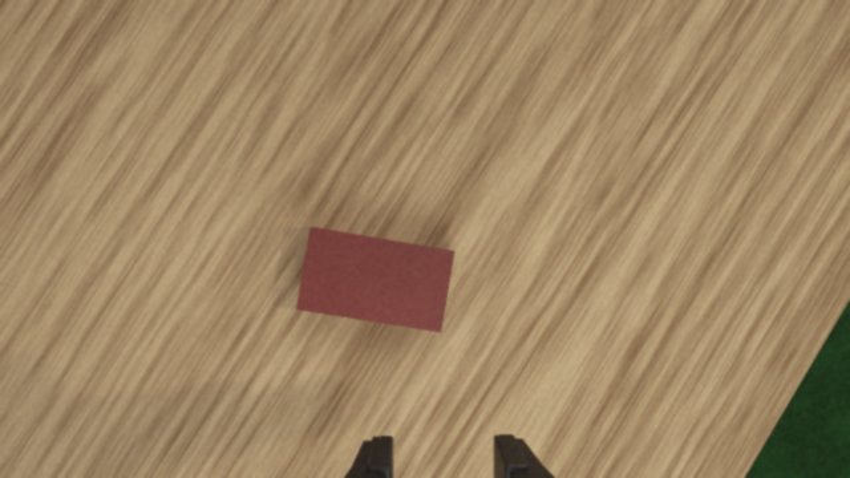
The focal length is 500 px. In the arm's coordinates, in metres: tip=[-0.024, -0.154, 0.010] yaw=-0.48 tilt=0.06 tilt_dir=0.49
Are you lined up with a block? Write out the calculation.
Block: pixel (375, 279)
Spot straight below the gripper: (426, 392)
Gap right in the image ≈ -0.023 m
Gap up in the image ≈ 0.056 m
Image right, in the arm's axes = (cos(yaw), sin(yaw)) = (cos(-0.48), sin(-0.48)) = (0.887, -0.462)
Image up, in the arm's axes = (-sin(yaw), cos(yaw)) = (0.462, 0.887)
Move = gap right · image right + gap up · image up = -0.023 · (0.887, -0.462) + 0.056 · (0.462, 0.887) = (0.005, 0.060) m
Target = tip + move = (-0.024, -0.154) + (0.005, 0.060) = (-0.019, -0.094) m
Length of the move = √(0.005² + 0.060²) = 0.060 m
Lined up (within 0.02 m)? 0.060 ≥ 0.02, so no
